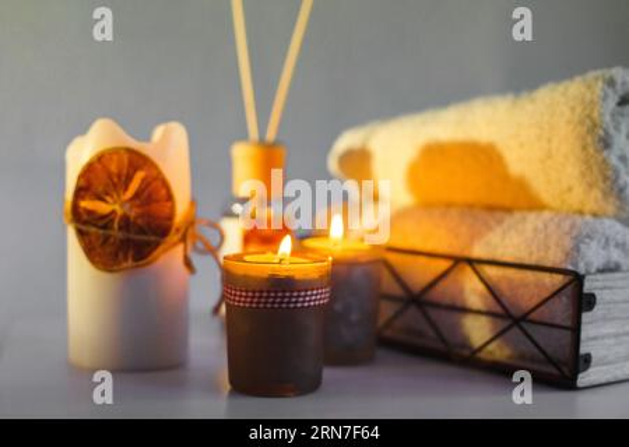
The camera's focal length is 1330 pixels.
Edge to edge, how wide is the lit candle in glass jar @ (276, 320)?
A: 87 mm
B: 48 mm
B
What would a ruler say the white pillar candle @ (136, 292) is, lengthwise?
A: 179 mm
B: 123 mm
B
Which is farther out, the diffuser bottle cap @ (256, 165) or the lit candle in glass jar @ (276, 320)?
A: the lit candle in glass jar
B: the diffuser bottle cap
B
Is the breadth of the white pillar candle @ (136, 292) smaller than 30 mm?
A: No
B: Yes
A
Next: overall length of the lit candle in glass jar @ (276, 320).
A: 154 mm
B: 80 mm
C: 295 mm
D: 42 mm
B
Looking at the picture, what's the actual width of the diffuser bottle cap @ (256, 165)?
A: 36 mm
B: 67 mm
A
